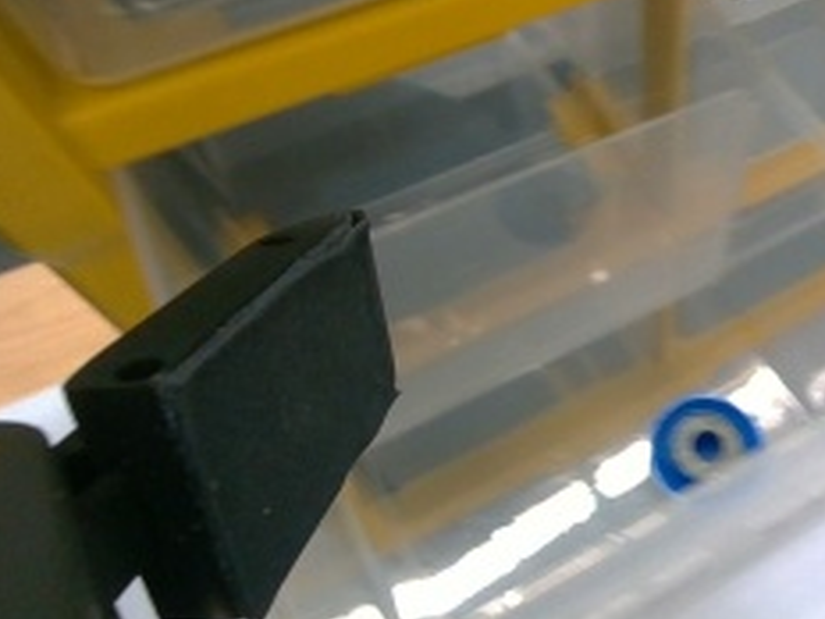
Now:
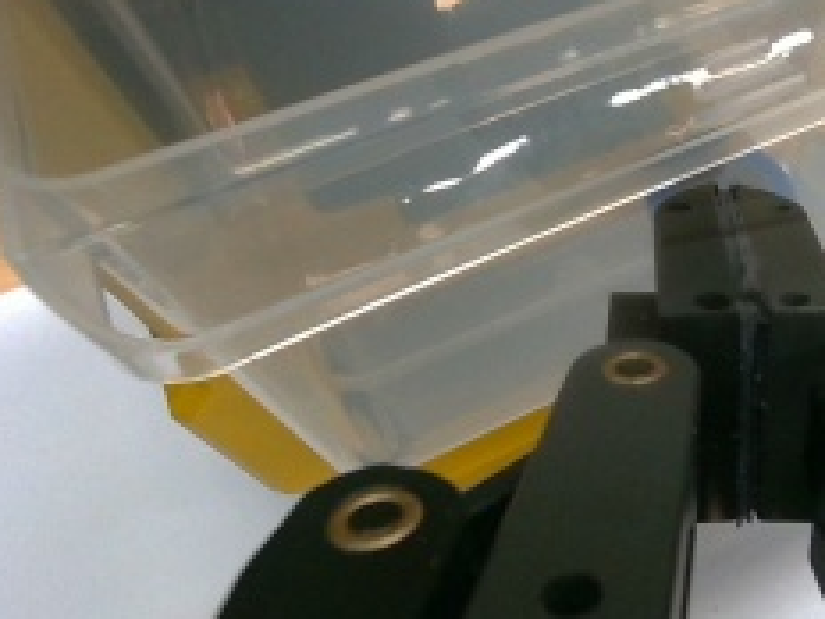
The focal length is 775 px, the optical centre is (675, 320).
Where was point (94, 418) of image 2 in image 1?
hidden
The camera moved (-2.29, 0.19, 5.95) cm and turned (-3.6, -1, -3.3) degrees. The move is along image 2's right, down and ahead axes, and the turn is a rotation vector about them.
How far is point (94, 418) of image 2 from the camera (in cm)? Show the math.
Same point in image 1: hidden, so can't triangulate
Depth by eye ≈ 24.9 cm
